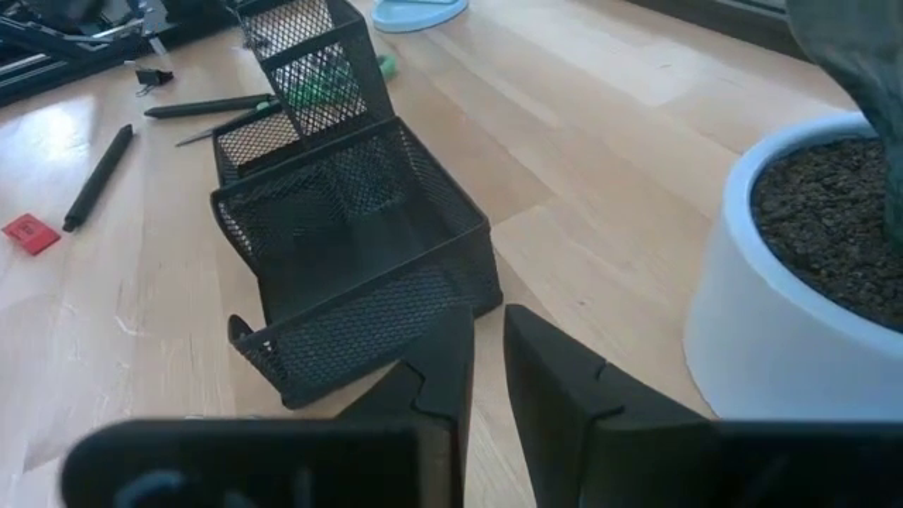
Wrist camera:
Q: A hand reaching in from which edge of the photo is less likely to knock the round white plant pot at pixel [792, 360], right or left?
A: left
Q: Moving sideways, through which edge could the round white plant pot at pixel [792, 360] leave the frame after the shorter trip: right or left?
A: right
